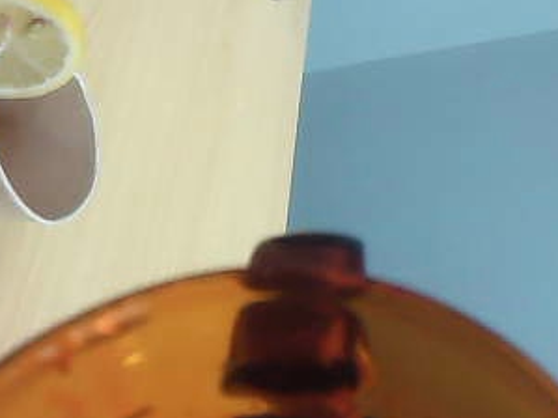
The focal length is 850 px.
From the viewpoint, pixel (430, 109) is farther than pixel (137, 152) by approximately 6.3 feet.
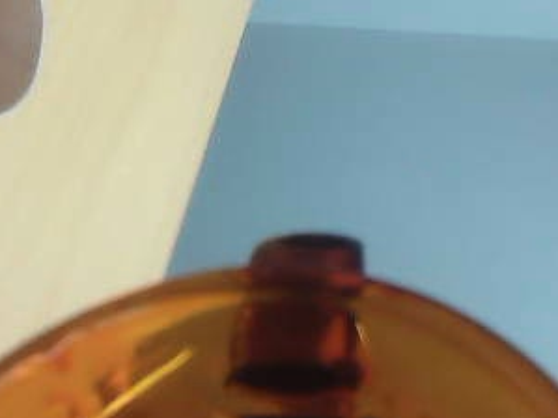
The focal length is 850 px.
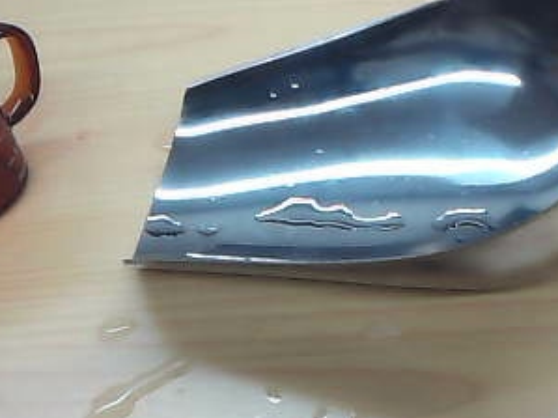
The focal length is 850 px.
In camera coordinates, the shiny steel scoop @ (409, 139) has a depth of 0.9 feet.
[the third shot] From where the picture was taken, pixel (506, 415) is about 0.7 feet away.
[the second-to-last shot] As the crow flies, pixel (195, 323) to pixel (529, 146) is 7.9 feet.
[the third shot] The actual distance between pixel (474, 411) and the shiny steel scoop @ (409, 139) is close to 0.3 feet.
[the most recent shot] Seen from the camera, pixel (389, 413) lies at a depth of 0.8 feet.
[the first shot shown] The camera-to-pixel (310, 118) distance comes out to 8.8 feet.
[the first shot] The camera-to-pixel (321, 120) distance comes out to 8.7 feet.
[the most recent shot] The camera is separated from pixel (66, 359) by 0.9 feet.
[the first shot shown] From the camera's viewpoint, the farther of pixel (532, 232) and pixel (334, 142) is pixel (334, 142).
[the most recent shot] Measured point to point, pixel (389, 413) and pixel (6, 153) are 0.5 feet apart.
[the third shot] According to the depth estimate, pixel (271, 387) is 0.8 feet from the camera.
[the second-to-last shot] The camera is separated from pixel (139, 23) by 2.3 feet.
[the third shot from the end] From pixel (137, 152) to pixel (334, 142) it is 6.5 feet.
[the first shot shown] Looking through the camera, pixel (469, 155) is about 7.8 feet away.
